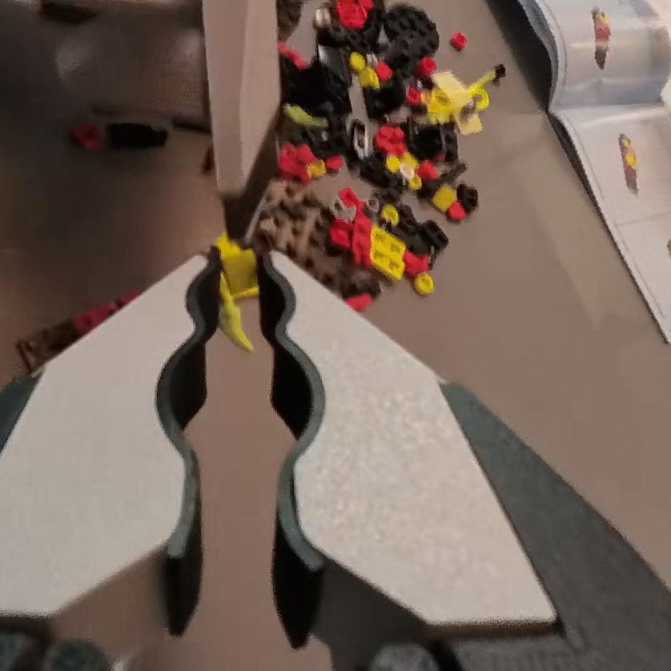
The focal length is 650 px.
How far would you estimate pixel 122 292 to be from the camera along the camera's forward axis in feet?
0.674

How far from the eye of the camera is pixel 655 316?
348mm

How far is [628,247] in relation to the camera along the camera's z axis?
357mm

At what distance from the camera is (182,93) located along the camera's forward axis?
0.171 m
